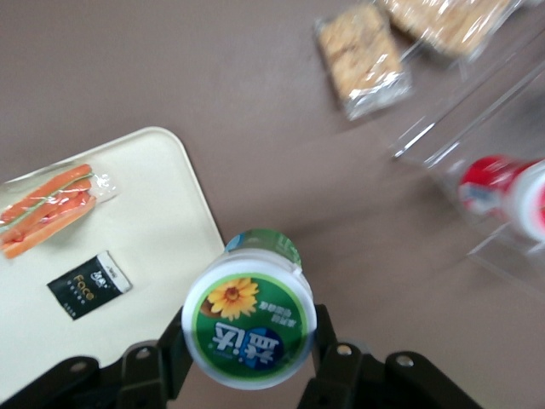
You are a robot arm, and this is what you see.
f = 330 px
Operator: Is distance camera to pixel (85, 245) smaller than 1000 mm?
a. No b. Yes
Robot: b.
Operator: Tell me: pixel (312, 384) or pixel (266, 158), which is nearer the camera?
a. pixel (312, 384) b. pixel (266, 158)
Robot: a.
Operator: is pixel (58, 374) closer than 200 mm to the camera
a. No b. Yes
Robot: b.
